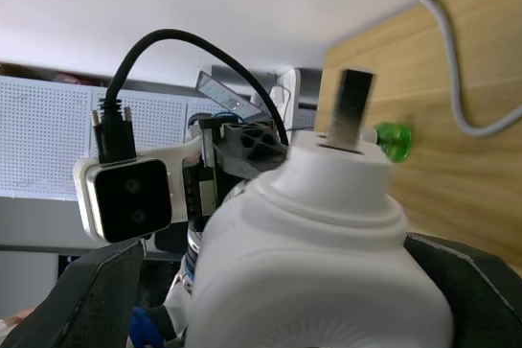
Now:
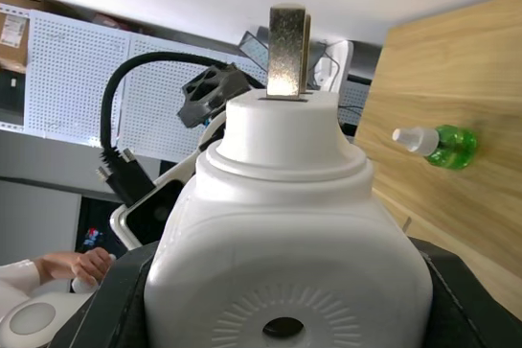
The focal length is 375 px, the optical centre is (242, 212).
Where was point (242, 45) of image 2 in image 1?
[201, 87]
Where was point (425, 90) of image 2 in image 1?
hidden
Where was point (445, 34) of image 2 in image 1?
[372, 46]
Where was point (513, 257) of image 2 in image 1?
[457, 229]
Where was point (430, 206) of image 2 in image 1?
hidden
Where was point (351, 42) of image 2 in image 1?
[298, 69]
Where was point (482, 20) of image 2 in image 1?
[398, 30]
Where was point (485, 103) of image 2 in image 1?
[412, 98]
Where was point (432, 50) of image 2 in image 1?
[363, 62]
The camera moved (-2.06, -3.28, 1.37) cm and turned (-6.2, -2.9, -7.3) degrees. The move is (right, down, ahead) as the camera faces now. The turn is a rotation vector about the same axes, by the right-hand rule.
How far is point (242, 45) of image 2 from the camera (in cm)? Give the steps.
In image 1: (201, 87)
Lens distortion: small
With the camera's turn undone = (201, 87) rotated by (6.2, 2.9, 7.3) degrees = (238, 37)
Parallax in y = 37 - 45 = -8 px, too small to triangulate
Depth: about 115.3 cm
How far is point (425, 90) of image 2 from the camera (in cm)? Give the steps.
In image 1: hidden, so can't triangulate
Depth: about 49.0 cm
